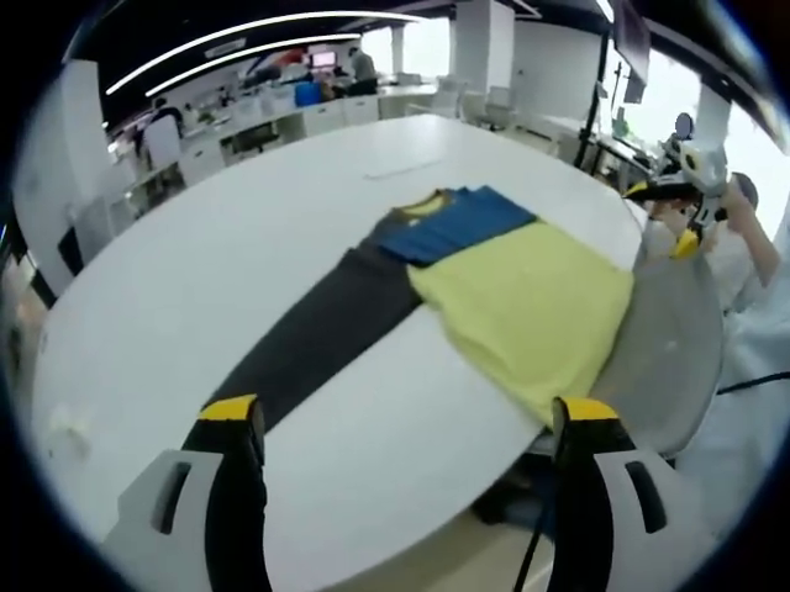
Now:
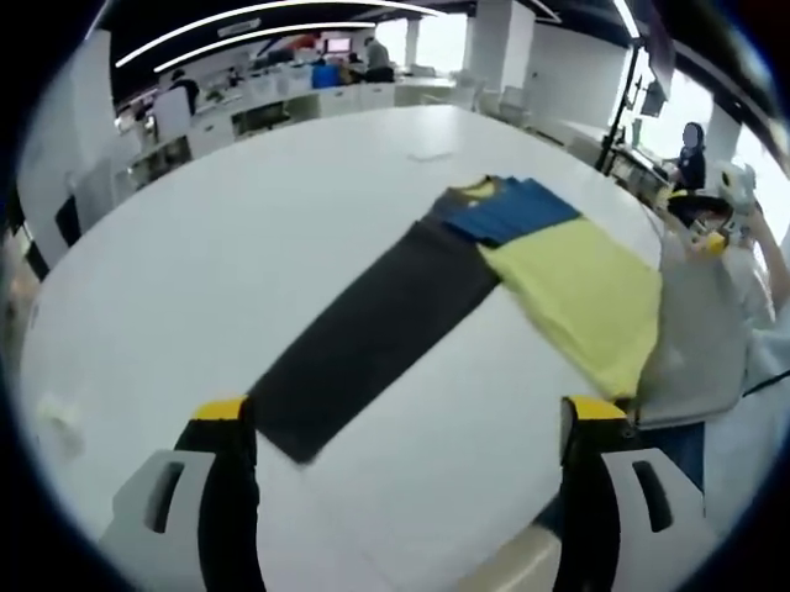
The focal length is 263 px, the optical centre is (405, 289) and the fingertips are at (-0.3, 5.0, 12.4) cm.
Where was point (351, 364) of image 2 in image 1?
[283, 378]
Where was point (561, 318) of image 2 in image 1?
[483, 336]
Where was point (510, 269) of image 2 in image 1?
[431, 290]
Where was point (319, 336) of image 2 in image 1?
[262, 354]
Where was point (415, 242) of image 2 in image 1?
[346, 269]
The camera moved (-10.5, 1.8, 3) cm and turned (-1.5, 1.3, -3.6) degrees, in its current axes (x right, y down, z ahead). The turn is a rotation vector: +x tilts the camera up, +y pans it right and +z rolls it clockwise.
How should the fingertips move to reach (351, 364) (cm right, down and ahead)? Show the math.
Match in image 1: (283, 378)
Lens distortion: too large to triangulate
Depth ≈ 23.4 cm
Right of the camera ≈ -5.1 cm
Down from the camera ≈ 7.0 cm
From the fingertips = (right, down, depth) − fingertips = (-5.1, 7.0, 23.4) − (-0.3, 5.0, 12.4) = (-4.8, 2.0, 11.0) cm
Would the fingertips close on that exact spot? no
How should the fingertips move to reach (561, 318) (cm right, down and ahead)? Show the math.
Match in image 1: (483, 336)
Lens distortion: too large to triangulate
Depth ≈ 27.7 cm
Right of the camera ≈ 18.9 cm
Down from the camera ≈ 3.6 cm
From the fingertips = (right, down, depth) − fingertips = (18.9, 3.6, 27.7) − (-0.3, 5.0, 12.4) = (19.2, -1.4, 15.3) cm
Would the fingertips close on that exact spot? no
